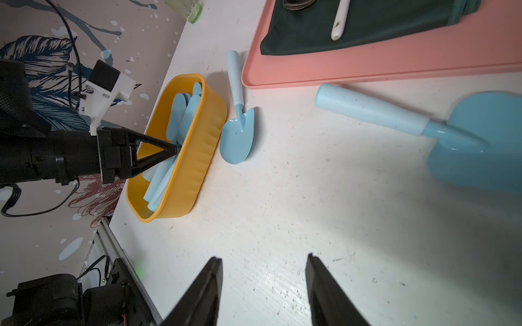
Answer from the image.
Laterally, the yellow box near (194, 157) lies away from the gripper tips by 111 mm to the left.
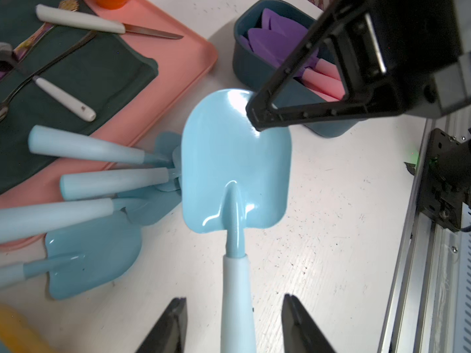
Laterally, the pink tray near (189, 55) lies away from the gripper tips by 76 mm to the left.
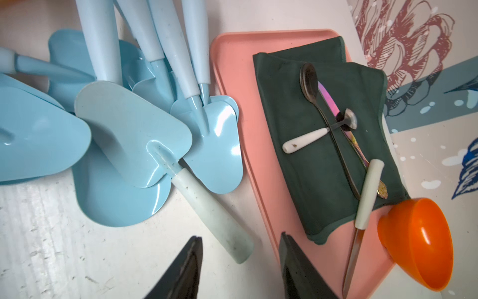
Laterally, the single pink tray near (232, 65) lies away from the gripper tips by 12 mm to the left.
